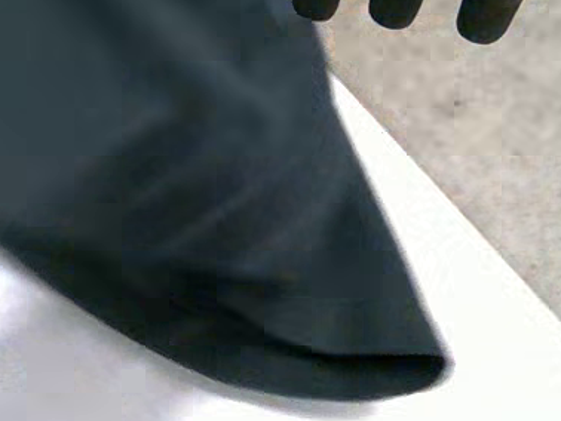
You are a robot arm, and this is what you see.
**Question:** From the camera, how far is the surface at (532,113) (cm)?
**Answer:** 63.8 centimeters

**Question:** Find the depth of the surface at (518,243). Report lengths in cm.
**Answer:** 66.8 centimeters

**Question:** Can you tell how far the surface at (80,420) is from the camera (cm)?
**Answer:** 20.3 centimeters

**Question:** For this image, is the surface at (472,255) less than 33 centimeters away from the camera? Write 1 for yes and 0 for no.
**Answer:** 0

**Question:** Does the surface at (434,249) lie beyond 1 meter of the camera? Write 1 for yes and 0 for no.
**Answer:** 0

